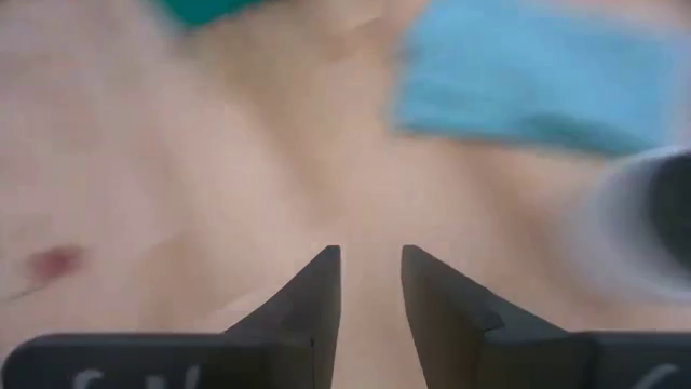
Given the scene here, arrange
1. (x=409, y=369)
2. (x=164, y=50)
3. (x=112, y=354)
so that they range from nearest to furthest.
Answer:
(x=112, y=354) < (x=409, y=369) < (x=164, y=50)

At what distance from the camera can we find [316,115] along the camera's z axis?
1.075ft

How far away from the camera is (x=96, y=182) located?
33.6 centimetres

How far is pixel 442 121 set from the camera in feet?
0.99

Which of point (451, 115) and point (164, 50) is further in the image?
point (164, 50)

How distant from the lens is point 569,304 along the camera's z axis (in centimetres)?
25.4

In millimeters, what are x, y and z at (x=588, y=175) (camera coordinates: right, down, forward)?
(200, -17, 280)

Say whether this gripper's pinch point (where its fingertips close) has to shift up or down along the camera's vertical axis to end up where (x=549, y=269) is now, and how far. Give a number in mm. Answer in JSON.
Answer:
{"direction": "down", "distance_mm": 37}

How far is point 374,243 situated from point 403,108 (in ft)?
0.40

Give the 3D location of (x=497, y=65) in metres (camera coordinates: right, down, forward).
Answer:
(0.137, -0.116, 0.307)

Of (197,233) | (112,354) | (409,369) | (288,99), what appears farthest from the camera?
(288,99)

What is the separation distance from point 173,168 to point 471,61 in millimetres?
292

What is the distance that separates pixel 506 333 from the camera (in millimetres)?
57

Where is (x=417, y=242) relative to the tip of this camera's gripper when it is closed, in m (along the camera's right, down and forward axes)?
(0.050, 0.018, 0.173)

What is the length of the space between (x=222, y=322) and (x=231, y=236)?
7.1cm

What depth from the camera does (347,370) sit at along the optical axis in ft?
0.86

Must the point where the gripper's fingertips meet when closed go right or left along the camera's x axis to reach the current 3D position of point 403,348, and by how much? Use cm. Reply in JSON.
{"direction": "right", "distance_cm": 3.5}

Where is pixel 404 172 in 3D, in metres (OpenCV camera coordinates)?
(0.053, -0.021, 0.300)

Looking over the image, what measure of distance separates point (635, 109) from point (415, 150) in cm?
17.7

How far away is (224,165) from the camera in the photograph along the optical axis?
32.4cm

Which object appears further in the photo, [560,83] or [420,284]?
[560,83]

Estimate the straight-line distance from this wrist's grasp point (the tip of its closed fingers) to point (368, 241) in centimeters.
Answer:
17.9

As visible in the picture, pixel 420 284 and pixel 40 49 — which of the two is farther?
pixel 40 49

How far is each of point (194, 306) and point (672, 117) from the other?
1.353ft

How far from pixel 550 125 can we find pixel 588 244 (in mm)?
104

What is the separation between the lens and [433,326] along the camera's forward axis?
79 mm

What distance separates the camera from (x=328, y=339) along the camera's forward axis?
0.07 meters
